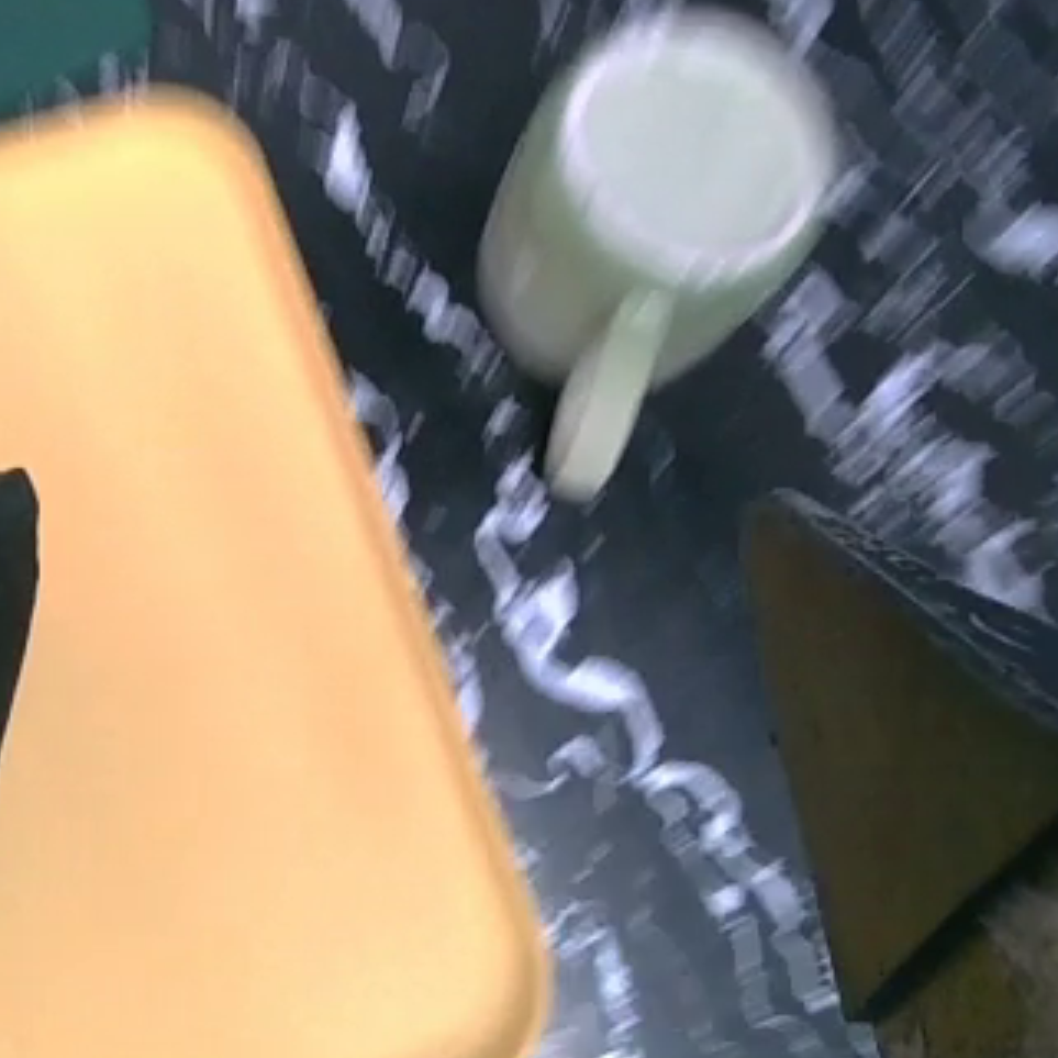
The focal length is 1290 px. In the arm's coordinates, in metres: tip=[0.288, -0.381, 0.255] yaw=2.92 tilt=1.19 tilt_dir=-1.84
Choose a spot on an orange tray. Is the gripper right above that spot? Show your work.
Orange tray: at (252, 917)
Going straight down, the gripper lands at: (303, 675)
Gap right in the picture ≈ -0.012 m
Gap up in the picture ≈ -0.065 m
Picture right, in the arm's axes = (cos(yaw), sin(yaw)) = (cos(2.92), sin(2.92)) = (-0.976, 0.220)
Picture up, in the arm's axes = (-sin(yaw), cos(yaw)) = (-0.220, -0.976)
Move = gap right × picture right + gap up × picture up = -0.012 × (-0.976, 0.220) + (-0.065) × (-0.220, -0.976) = (0.026, 0.061) m
New position = tip + move = (0.288, -0.381) + (0.026, 0.061) = (0.314, -0.320) m
Distance to move = √(0.026² + 0.061²) = 0.066 m
Lined up (within 0.02 m)? 0.066 ≥ 0.02, so no
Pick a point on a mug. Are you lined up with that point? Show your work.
Mug: at (667, 176)
Going straight down, the gripper lands at: (303, 675)
Gap right in the picture ≈ 0.085 m
Gap up in the picture ≈ 0.120 m
Picture right, in the arm's axes = (cos(yaw), sin(yaw)) = (cos(2.92), sin(2.92)) = (-0.976, 0.220)
Picture up, in the arm's axes = (-sin(yaw), cos(yaw)) = (-0.220, -0.976)
Move = gap right × picture right + gap up × picture up = 0.085 × (-0.976, 0.220) + 0.120 × (-0.220, -0.976) = (-0.109, -0.098) m
New position = tip + move = (0.288, -0.381) + (-0.109, -0.098) = (0.179, -0.479) m
Distance to move = √((-0.109)² + (-0.098)²) = 0.147 m
Lined up (within 0.02 m)? 0.147 ≥ 0.02, so no
